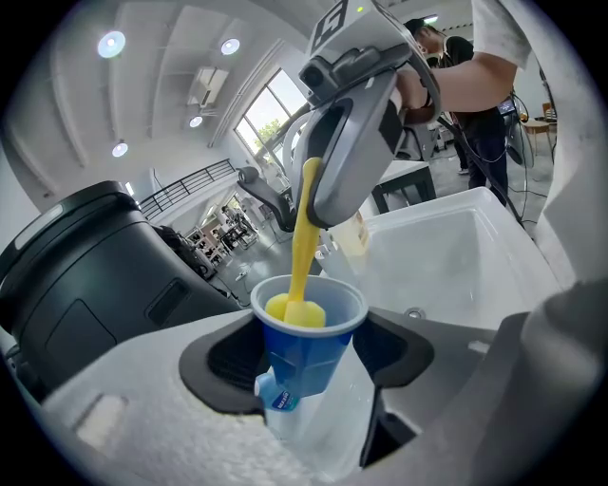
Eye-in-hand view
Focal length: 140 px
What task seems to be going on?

A yellow utensil is being put into or taken out of a cup using grippers.

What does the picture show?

A fisheye view from a gripper holding a blue cup with a yellow utensil in it, beside a white sink, with another handheld gripper and people in a bright workspace.

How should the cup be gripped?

Gently, keeping it upright.

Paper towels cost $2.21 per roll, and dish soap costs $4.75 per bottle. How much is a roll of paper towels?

A roll of paper towels costs $2.21.

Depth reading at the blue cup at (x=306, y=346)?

The distance between the lens and the blue cup at (x=306, y=346) is 7.0 centimeters.

